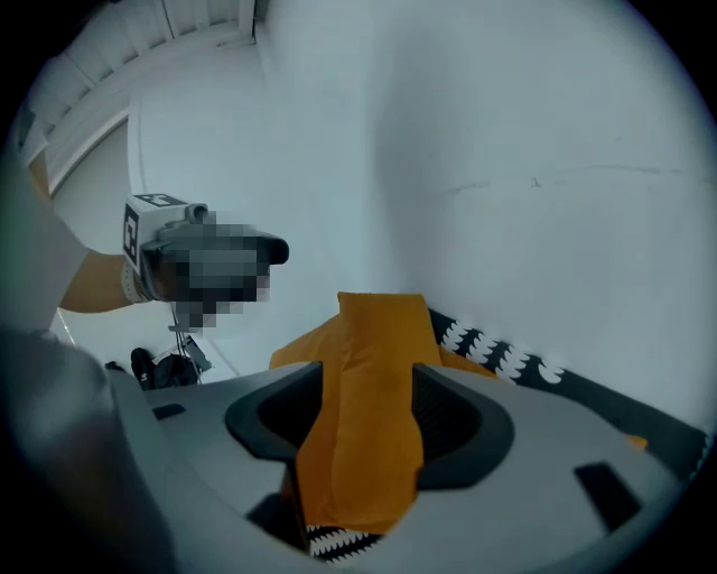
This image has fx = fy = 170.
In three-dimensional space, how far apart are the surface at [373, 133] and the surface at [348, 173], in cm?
About 17.2 cm.
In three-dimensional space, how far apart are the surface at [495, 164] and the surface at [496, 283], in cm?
About 19.0 cm.
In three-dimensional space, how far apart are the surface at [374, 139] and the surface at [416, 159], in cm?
About 13.8 cm.
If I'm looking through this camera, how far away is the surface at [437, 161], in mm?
About 245 mm.
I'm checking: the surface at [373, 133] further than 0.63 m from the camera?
Nope.
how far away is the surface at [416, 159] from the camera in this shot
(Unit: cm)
About 27.7 cm.
